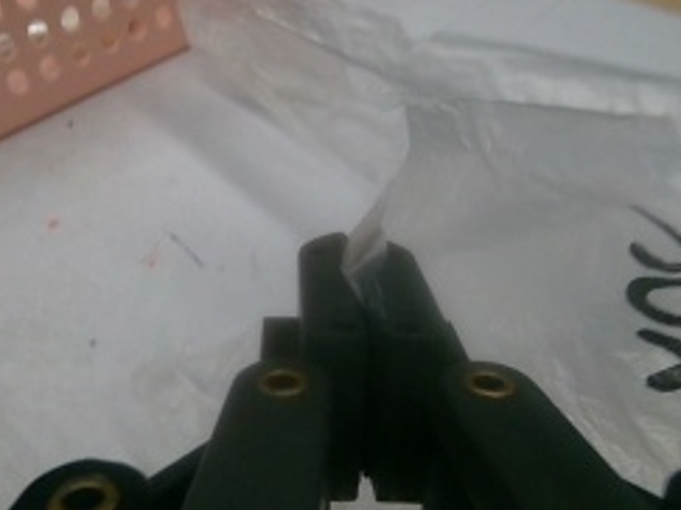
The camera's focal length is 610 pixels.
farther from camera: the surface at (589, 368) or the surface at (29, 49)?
The surface at (29, 49), by depth.
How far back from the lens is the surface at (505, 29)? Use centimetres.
Depth: 32.6 cm.
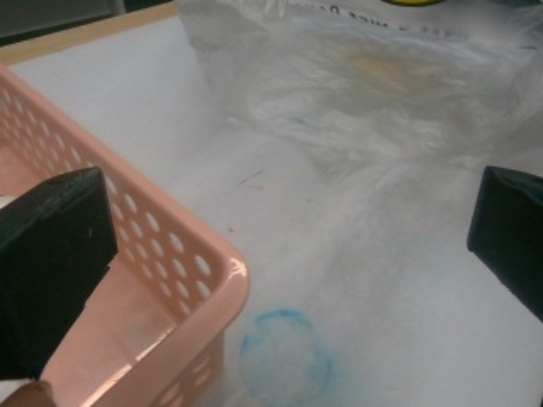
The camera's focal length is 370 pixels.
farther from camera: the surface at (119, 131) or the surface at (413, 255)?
The surface at (119, 131), by depth.
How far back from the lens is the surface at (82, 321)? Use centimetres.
Depth: 18.6 cm.
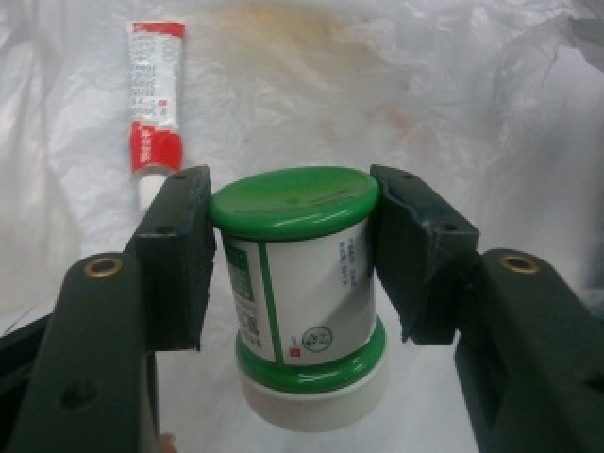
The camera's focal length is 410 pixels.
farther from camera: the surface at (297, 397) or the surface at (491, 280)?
The surface at (297, 397), by depth.
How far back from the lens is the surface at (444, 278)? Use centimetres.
Depth: 8.3 cm.
